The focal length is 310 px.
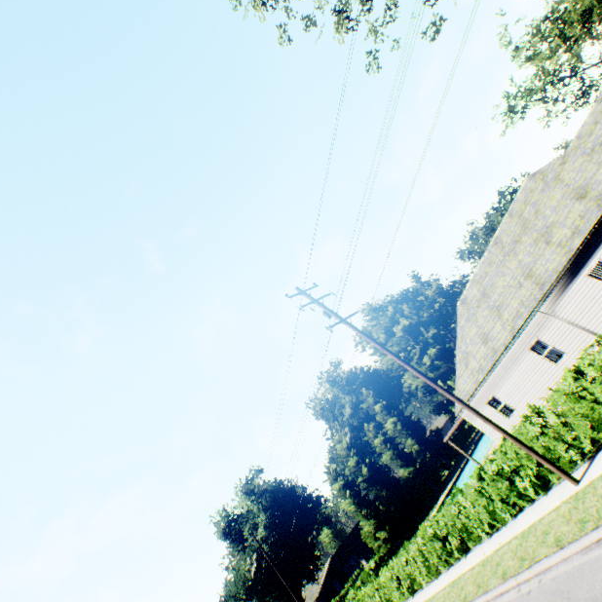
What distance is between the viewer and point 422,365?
1958 inches

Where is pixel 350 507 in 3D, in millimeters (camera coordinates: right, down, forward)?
(6123, 25360, 38422)

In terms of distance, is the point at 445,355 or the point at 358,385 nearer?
the point at 445,355

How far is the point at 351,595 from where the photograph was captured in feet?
111

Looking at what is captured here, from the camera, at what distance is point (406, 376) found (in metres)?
54.9

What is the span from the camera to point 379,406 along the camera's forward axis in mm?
51022

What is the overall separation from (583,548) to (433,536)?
9.83 m

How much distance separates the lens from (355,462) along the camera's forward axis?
1700 inches

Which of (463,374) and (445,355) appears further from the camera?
(445,355)

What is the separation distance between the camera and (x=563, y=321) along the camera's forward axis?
16.5 metres

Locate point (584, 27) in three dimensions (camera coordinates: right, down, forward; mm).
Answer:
(23612, -22638, 25804)

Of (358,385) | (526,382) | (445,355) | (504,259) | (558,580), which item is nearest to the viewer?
(558,580)

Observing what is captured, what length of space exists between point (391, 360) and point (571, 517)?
46.0 m

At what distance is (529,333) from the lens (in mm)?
17870

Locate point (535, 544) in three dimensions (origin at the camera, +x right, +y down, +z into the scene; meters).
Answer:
(6.82, 7.05, 9.15)

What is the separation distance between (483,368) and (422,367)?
1207 inches

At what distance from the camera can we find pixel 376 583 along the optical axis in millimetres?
20272

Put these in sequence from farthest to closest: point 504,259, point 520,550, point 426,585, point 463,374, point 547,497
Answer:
1. point 463,374
2. point 504,259
3. point 426,585
4. point 547,497
5. point 520,550

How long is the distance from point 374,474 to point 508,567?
118ft

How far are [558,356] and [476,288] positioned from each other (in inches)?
272

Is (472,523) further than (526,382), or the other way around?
(526,382)

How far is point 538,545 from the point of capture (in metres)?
8.93

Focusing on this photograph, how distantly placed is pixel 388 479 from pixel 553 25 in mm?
49362
